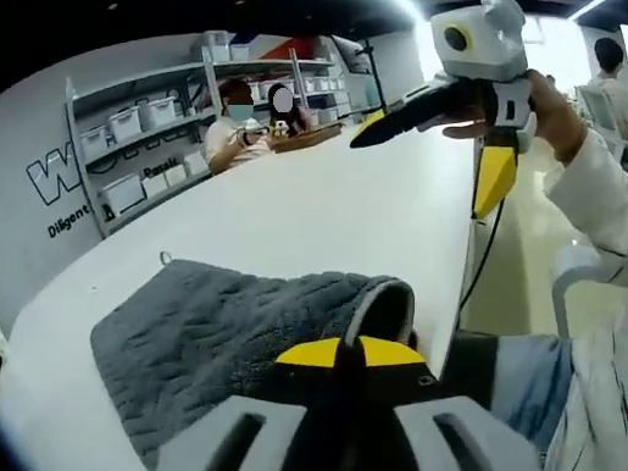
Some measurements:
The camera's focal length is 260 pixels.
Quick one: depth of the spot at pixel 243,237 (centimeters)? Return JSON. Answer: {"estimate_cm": 39.6}
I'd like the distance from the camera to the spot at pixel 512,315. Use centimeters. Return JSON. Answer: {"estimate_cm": 87.4}
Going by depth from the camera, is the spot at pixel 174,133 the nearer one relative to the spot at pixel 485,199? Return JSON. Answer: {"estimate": false}
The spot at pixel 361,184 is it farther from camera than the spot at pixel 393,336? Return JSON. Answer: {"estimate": true}
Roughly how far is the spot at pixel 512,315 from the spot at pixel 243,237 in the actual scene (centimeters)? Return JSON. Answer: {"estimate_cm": 117.3}
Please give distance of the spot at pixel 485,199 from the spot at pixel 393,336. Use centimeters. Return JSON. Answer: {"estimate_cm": 9.8}
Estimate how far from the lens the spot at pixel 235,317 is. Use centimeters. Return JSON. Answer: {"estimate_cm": 18.6}
